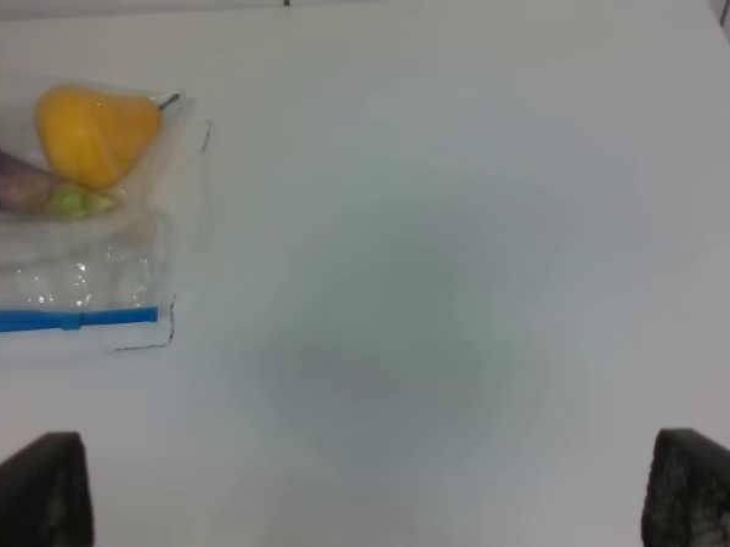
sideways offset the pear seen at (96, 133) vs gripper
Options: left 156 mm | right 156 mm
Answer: left 156 mm
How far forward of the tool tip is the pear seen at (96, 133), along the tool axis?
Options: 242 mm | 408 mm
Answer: 408 mm
